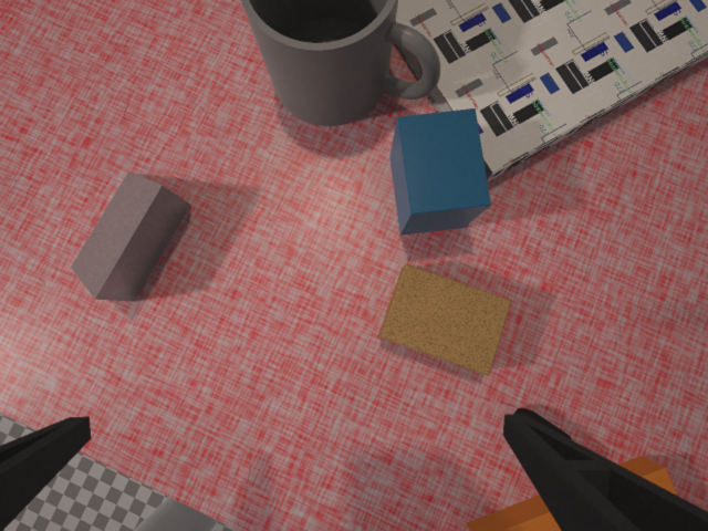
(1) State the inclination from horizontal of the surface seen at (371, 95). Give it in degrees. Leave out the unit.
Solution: 89
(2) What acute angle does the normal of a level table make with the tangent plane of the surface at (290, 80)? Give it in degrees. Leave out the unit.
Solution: 0
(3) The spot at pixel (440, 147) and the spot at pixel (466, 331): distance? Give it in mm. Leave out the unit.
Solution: 102
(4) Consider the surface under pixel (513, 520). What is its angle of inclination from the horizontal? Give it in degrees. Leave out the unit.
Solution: 89
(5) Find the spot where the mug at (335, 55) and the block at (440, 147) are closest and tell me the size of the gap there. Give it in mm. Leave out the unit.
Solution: 22
